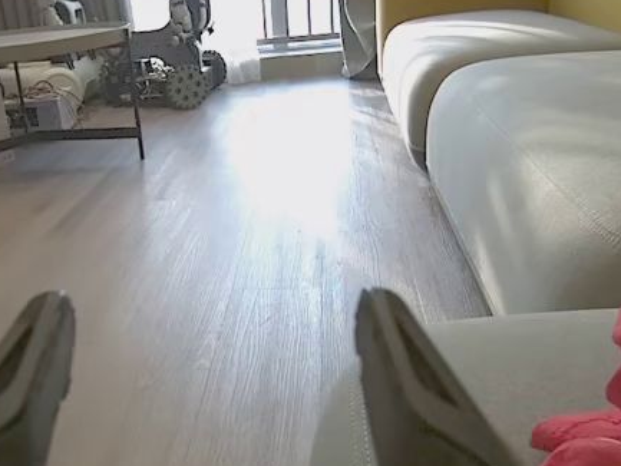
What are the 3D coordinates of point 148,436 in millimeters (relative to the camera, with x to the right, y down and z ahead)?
(-230, 288, 1002)

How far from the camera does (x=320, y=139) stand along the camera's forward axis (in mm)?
2450

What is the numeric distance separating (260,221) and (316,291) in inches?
17.09

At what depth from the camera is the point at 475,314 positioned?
50.70 inches

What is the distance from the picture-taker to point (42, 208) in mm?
1985

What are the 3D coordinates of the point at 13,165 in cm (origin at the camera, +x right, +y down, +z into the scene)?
(-107.5, -24.2, 246.3)

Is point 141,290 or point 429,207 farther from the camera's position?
point 429,207

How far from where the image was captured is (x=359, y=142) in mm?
2411

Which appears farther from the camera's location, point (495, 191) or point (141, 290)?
point (141, 290)

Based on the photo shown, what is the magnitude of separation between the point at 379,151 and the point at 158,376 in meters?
1.323

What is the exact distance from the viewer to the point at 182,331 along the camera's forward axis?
1274 mm

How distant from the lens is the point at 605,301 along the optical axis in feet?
2.422

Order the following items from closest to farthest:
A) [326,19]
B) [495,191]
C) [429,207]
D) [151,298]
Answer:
[495,191] < [151,298] < [429,207] < [326,19]

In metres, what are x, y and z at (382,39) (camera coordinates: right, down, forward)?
(0.283, -0.786, 2.926)

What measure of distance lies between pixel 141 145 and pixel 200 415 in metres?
1.567

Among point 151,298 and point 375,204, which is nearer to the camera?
point 151,298

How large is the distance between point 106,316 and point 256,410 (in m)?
0.434

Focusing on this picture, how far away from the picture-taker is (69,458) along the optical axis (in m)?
0.961

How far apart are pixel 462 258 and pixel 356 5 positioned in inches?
89.69

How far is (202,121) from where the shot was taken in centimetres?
293.3

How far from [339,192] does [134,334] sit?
0.824 metres

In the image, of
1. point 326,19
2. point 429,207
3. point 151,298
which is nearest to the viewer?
point 151,298

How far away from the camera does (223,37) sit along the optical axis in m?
3.738
